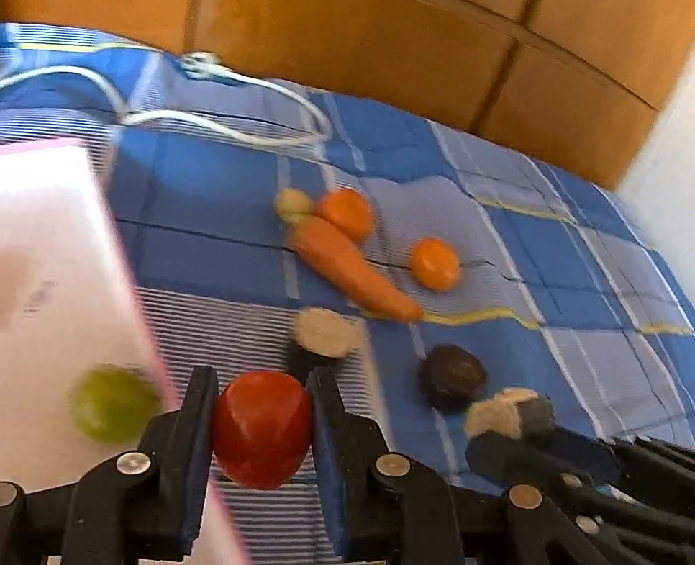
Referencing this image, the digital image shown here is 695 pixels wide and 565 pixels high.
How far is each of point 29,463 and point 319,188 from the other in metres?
0.271

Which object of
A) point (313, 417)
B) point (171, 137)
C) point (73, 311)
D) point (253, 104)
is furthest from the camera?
point (253, 104)

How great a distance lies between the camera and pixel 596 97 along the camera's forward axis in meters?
0.574

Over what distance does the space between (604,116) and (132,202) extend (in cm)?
70.3

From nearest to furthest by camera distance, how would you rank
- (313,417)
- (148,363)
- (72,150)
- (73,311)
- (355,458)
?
(355,458) → (313,417) → (148,363) → (73,311) → (72,150)

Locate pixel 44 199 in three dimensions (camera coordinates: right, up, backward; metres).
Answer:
(-0.190, 0.053, -0.228)

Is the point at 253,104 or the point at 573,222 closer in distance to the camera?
the point at 253,104

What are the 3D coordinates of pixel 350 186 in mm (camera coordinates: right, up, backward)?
(3, 78, -359)

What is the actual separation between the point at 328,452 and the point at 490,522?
0.121ft

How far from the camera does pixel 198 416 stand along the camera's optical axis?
92 millimetres

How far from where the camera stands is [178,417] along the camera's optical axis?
9.0cm

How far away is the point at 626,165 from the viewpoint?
69.5 centimetres

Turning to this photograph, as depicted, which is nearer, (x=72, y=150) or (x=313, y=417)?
(x=313, y=417)

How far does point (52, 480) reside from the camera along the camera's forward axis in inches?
5.37

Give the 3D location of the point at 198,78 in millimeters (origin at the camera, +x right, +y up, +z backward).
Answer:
(-150, 216, -412)

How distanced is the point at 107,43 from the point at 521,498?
500 mm

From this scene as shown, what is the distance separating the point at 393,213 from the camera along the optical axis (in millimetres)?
360

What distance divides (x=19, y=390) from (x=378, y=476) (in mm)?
169

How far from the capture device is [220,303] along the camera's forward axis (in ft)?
0.785

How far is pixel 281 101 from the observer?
415 millimetres

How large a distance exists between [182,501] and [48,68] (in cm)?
43.7

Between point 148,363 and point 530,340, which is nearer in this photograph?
point 148,363

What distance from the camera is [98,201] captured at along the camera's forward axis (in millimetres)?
211
